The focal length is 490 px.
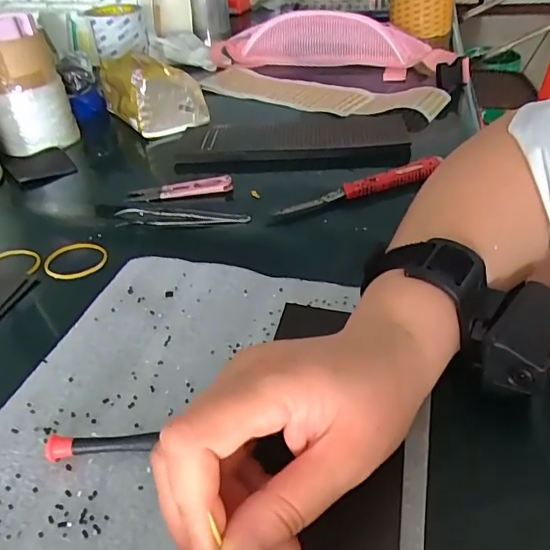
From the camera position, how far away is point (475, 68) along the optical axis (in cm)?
157.4

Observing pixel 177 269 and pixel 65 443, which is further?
pixel 177 269

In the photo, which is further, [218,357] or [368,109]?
[368,109]

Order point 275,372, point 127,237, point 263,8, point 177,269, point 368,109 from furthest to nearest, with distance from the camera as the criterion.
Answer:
point 263,8 → point 368,109 → point 127,237 → point 177,269 → point 275,372

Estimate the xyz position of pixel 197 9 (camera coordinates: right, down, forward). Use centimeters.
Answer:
(-15.1, -51.6, 95.1)

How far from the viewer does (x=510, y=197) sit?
0.289m

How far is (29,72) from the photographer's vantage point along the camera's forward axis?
0.535 m

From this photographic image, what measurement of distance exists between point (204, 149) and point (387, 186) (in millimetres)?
206

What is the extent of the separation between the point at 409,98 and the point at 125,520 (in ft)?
1.834

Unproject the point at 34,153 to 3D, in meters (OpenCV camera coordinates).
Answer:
(-0.280, -0.141, 0.571)

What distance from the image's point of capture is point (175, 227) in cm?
43.3

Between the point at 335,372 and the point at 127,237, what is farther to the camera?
the point at 127,237

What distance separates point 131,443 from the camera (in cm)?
24.9

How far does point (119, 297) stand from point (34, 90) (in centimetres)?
33.1

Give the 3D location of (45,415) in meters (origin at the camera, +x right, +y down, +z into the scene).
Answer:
(-0.125, 0.077, 0.268)

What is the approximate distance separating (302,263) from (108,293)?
0.506 feet

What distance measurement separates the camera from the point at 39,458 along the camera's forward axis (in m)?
0.250

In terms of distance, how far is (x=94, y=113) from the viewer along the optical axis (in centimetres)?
67.1

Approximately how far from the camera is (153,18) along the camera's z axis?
907mm

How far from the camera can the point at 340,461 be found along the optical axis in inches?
7.31

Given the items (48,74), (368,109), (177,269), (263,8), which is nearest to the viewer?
(177,269)

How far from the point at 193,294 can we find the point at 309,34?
57.3 centimetres

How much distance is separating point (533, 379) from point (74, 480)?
0.227 metres
